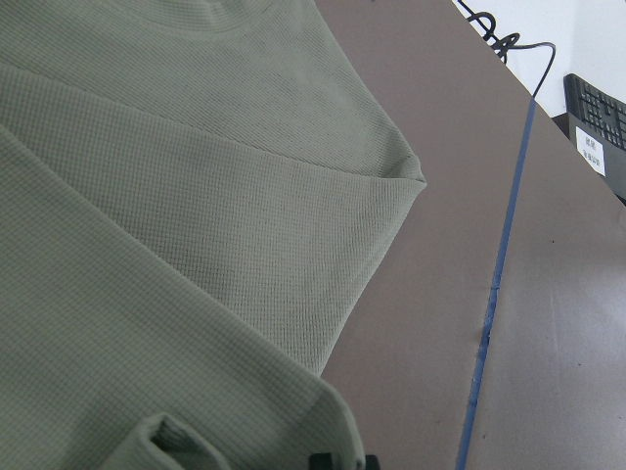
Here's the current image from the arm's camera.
### what's the real distance the surface at (x=281, y=207) to the surface at (x=101, y=85)
Report lengths in cm.
11.5 centimetres

### what's the real distance the surface at (x=125, y=367) to the surface at (x=406, y=302)
Report lengths in cm.
19.8 centimetres

### what's the real distance the surface at (x=30, y=178) to the surface at (x=62, y=403)
Report lengths in cm.
9.8 centimetres

### how far away is the surface at (x=62, y=403) from the camera in this shot
Report lengths in cm.
19.0 centimetres

### quick q: the surface at (x=406, y=302) under 21 centimetres from the cam? Write 1 for yes and 0 for no.
0

### Camera-to-surface at (x=101, y=85) range (cm)?
22.5 centimetres

